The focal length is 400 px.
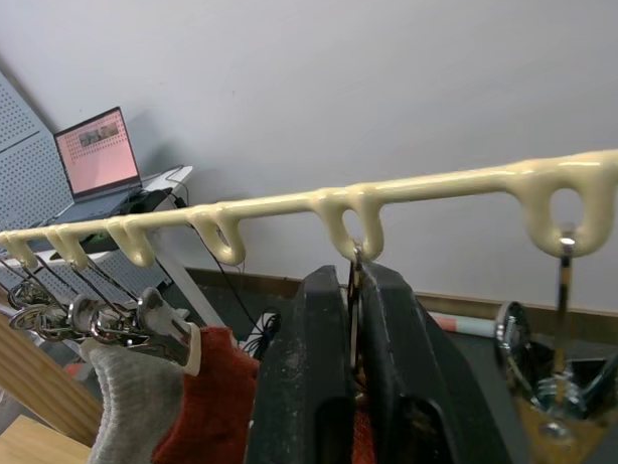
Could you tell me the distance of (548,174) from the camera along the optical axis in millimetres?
75

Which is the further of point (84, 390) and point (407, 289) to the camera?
point (84, 390)

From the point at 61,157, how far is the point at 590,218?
151.5cm

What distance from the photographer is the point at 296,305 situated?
0.264ft

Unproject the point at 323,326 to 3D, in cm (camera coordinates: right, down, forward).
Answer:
(0.3, 1.7, 7.2)

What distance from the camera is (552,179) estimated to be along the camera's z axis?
7.5cm

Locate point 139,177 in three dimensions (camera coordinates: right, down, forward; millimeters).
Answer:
(-506, -163, 1177)

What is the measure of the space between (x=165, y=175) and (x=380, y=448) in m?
1.21

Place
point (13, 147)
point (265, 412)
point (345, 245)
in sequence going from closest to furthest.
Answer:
point (265, 412) → point (345, 245) → point (13, 147)

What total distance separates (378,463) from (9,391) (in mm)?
511

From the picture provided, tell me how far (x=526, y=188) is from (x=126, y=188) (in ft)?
4.21

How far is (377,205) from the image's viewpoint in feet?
0.30

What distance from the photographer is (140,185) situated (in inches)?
46.37

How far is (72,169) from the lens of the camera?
1.28 metres

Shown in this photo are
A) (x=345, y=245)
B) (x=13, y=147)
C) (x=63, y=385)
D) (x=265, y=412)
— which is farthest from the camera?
(x=13, y=147)

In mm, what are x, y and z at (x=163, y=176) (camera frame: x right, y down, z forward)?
(-432, -165, 1172)

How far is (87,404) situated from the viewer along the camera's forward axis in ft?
1.58

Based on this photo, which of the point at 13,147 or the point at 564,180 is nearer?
the point at 564,180

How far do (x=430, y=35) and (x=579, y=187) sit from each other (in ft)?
2.40

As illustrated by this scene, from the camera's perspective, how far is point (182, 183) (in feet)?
3.55

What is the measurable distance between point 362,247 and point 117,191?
127.9 centimetres

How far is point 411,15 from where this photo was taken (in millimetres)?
696

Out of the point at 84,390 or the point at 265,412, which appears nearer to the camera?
the point at 265,412
